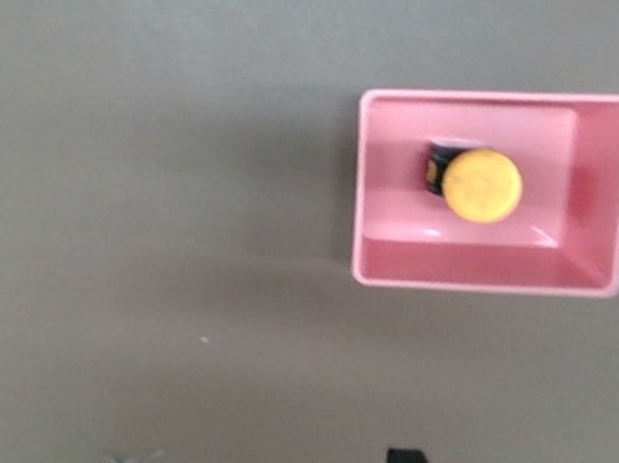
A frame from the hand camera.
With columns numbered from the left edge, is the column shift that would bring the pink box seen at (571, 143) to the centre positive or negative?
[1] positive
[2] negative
2
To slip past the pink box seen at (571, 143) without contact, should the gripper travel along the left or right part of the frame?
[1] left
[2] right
1
